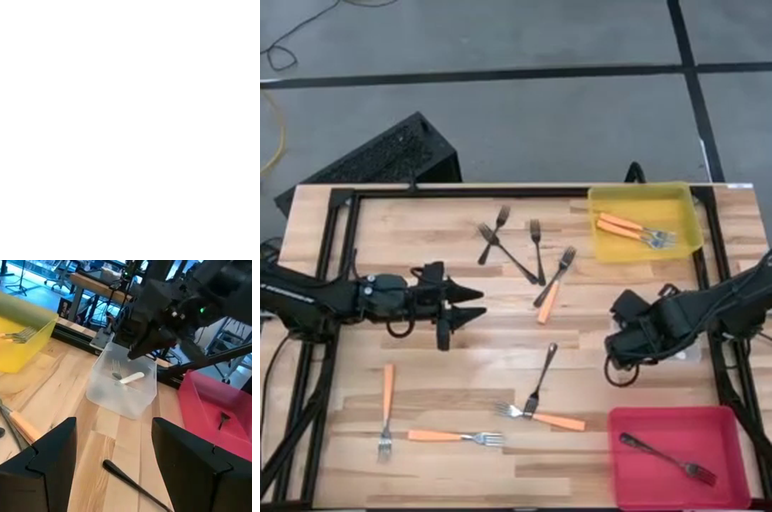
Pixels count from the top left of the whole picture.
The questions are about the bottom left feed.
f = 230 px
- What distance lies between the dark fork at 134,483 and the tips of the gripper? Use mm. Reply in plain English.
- The gap between the jaw tips and the dark fork at 134,483 is about 228 millimetres.
